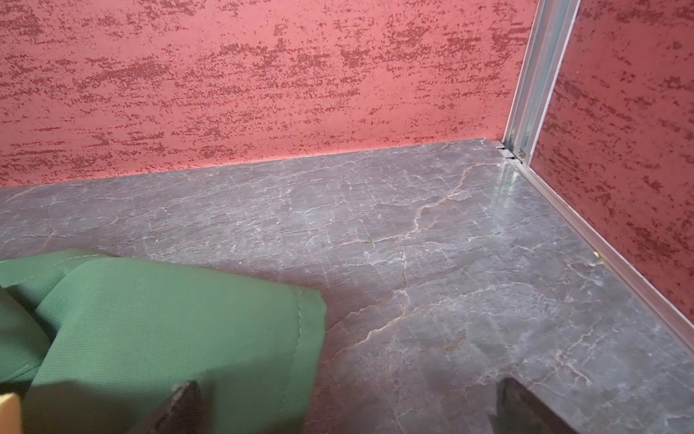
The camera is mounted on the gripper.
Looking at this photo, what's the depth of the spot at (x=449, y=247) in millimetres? 284 mm.
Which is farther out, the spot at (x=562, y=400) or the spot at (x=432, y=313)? The spot at (x=432, y=313) sits farther back.
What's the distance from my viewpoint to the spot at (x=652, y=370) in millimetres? About 189 mm.
